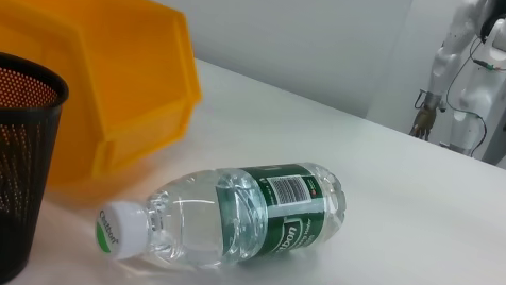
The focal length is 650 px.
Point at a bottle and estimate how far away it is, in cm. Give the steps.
Position in the image: (213, 218)
Opposite edges: (214, 170), (227, 263)
Size in the image = sqrt((227 - 214)^2 + (263 - 170)^2) = 94 px
True size: about 5.7 cm
Distance = focal length * true size / size in the image = 650 * 5.7 / 94 = 39.4 cm
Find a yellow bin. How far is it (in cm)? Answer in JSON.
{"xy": [118, 46], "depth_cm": 53.0}
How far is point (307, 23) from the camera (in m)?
0.834
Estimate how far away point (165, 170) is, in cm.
52.0
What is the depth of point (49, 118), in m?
0.315
